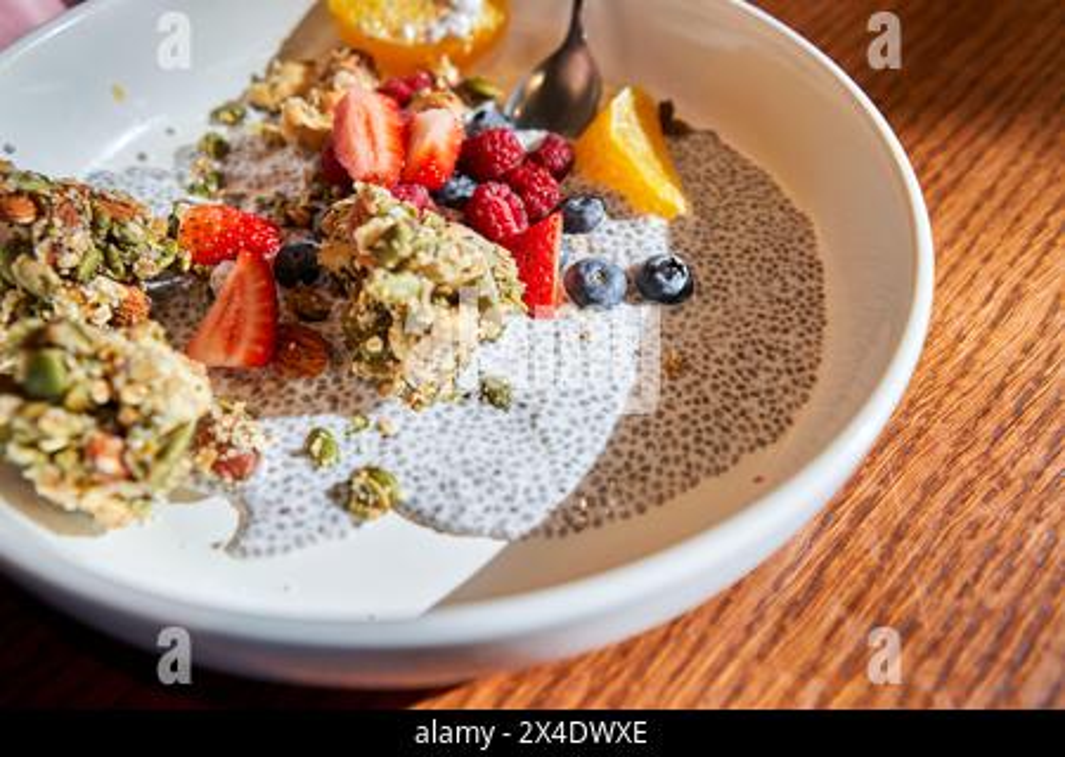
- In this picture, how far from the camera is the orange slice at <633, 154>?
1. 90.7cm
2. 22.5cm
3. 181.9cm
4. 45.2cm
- 4
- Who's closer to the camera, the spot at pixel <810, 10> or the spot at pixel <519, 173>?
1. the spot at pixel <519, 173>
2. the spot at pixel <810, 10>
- 1
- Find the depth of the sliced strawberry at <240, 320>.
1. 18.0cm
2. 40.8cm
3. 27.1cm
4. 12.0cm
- 2
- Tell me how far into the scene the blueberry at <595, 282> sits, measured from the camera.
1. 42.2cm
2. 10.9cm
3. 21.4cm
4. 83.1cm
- 1
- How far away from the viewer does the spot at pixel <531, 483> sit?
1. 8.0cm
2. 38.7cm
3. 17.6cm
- 2
